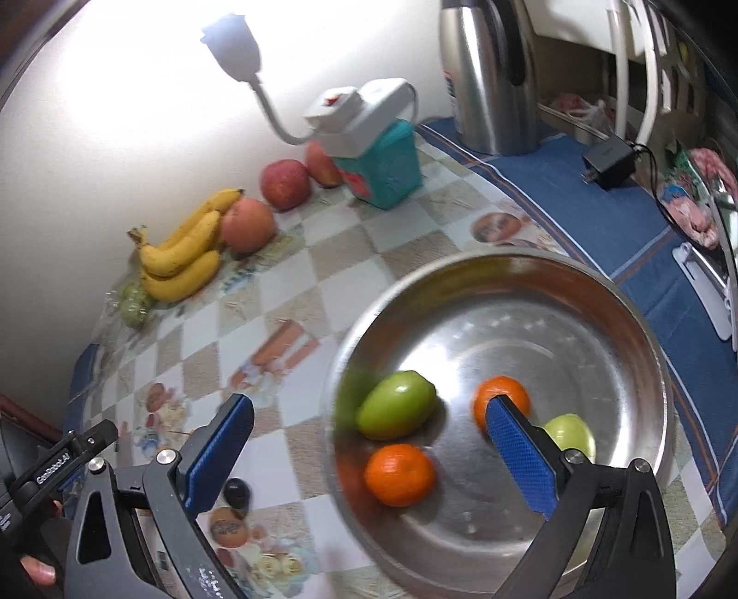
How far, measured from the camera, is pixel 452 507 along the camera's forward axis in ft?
0.471

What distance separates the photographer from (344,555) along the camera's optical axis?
14.3cm

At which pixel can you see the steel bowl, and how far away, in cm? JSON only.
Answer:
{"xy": [599, 300], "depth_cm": 15.1}

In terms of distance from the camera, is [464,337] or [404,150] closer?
[464,337]

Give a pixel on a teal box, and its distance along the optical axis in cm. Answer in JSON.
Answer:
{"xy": [383, 171], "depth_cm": 26.1}

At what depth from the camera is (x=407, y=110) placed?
37.3 cm

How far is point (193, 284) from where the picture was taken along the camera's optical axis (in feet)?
1.108

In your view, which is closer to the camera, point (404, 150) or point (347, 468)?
point (347, 468)

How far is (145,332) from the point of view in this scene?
35.9 cm

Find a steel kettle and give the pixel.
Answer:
(489, 73)

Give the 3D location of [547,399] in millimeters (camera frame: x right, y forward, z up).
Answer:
(121, 157, -55)

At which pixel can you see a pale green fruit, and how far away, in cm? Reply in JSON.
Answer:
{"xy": [572, 433], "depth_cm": 11.3}

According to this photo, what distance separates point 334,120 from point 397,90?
86mm

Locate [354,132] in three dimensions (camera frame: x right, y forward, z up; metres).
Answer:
(-0.011, 0.208, 0.160)

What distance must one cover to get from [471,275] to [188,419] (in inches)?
12.05

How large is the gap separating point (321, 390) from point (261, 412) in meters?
0.061

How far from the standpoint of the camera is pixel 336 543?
0.149 meters

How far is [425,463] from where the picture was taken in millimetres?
143

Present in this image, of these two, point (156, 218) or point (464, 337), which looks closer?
point (464, 337)

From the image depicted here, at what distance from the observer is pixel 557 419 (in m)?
0.124

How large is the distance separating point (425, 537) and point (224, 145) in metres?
0.521
